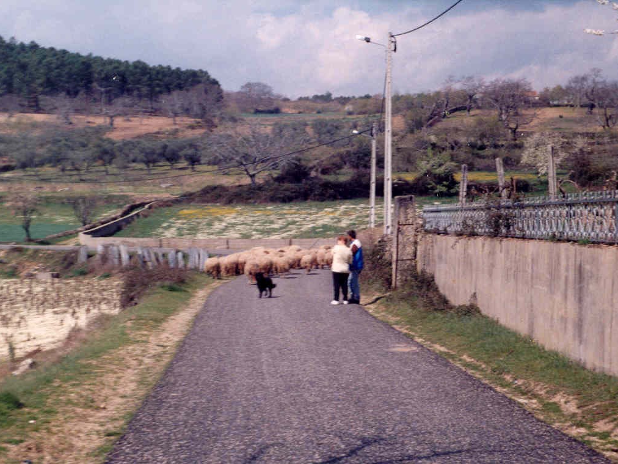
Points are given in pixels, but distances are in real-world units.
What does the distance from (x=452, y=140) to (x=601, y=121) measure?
37.4 feet

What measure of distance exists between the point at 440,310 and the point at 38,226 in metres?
49.2

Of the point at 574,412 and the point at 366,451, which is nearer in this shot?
the point at 366,451

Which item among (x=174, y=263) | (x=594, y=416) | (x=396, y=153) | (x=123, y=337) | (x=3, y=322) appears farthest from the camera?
(x=396, y=153)

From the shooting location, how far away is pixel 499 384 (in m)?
8.26

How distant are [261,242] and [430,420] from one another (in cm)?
3751

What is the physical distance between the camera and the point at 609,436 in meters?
6.11

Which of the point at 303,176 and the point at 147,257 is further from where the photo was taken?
the point at 303,176

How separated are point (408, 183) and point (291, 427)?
37800 mm

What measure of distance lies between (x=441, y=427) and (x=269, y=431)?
5.19 ft

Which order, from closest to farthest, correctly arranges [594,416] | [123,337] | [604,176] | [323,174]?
[594,416], [123,337], [604,176], [323,174]

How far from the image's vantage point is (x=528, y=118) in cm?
4827

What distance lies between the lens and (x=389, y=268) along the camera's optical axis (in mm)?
18801

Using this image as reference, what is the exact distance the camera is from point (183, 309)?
58.3ft

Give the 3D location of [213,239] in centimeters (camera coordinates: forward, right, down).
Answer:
(4468, -628, 48)

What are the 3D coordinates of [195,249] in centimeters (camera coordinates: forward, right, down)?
(3226, -537, 81)

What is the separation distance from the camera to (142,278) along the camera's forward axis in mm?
23888

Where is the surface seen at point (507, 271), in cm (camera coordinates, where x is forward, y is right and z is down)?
(1141, 335, 66)

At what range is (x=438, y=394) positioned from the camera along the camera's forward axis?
295 inches

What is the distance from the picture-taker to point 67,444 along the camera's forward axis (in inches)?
245

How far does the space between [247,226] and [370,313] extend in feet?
123

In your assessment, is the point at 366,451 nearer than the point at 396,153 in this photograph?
Yes

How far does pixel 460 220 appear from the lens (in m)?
14.5
